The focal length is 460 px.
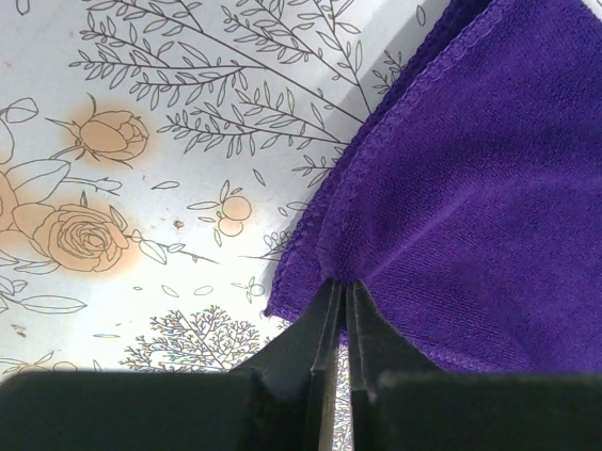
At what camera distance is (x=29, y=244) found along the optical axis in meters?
0.162

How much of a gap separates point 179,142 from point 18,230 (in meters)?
0.061

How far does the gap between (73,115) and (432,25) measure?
0.113m

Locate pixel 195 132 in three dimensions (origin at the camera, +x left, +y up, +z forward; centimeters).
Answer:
(3.3, 2.9, 15.0)

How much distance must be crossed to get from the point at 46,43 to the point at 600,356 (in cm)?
27.2

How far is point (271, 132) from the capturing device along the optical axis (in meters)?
0.152

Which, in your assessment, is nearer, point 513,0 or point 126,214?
point 513,0

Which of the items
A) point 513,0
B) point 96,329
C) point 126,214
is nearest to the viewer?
point 513,0

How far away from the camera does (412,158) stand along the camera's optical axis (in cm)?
15.6

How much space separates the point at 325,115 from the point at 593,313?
16.6cm

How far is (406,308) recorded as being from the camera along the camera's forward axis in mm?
188

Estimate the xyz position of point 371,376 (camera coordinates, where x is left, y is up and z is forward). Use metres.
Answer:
(-0.011, -0.024, 0.071)

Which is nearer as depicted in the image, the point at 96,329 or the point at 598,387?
the point at 598,387

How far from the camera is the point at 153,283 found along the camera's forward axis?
6.91 inches

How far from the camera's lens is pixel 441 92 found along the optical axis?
0.147 metres

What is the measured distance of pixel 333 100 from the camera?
0.489ft

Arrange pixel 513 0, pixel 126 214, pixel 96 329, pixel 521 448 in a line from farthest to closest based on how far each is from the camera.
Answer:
pixel 96 329 → pixel 126 214 → pixel 513 0 → pixel 521 448

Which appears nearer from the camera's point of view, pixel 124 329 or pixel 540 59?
pixel 540 59

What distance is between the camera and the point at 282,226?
0.170 m

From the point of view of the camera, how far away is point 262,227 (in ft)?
0.555

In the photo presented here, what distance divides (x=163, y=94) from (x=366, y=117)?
6.4 centimetres

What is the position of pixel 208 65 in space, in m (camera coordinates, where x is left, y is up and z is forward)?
(0.027, 0.048, 0.140)

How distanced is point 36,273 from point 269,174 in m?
0.087
